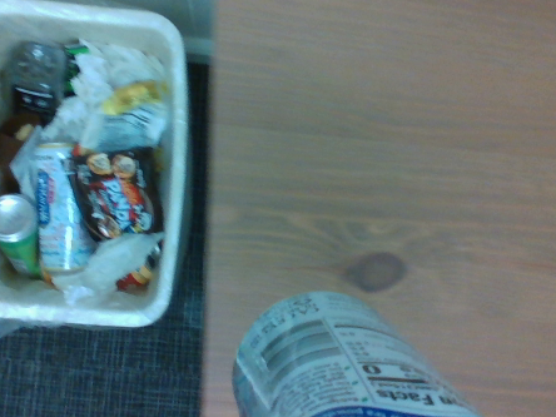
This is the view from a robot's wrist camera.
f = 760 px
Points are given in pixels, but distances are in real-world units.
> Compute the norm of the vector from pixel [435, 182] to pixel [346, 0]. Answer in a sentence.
Measured point to point, pixel [435, 182] and pixel [346, 0] are 11.2 cm apart.
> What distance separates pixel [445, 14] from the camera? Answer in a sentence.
In camera coordinates, pixel [445, 14] has a depth of 42.8 cm.
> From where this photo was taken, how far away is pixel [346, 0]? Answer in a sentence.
The image puts pixel [346, 0] at a depth of 42.3 cm.
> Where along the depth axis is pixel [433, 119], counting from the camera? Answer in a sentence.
From the lens, pixel [433, 119] is about 42.7 cm away.
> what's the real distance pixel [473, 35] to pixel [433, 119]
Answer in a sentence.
Measured point to point, pixel [473, 35] and pixel [433, 119] are 5.2 cm apart.
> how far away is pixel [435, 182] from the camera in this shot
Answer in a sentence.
Measured from the camera, pixel [435, 182] is 42.8 cm away.
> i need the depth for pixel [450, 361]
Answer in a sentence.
The z-distance from the camera to pixel [450, 361] is 43.1 cm.
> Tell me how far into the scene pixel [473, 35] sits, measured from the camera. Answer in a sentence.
In camera coordinates, pixel [473, 35] has a depth of 42.9 cm.
